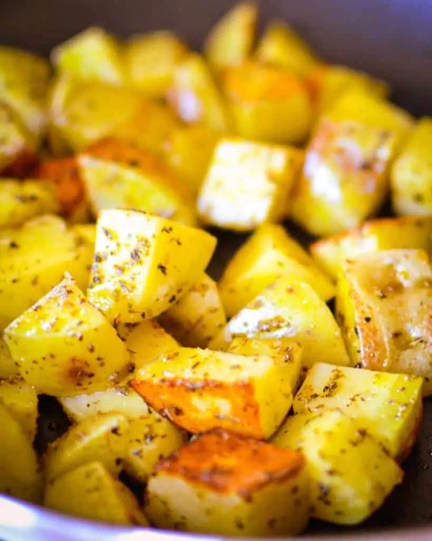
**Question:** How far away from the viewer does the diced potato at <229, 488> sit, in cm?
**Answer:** About 14.3 cm.

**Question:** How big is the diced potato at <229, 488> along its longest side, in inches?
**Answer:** About 1.0 in.

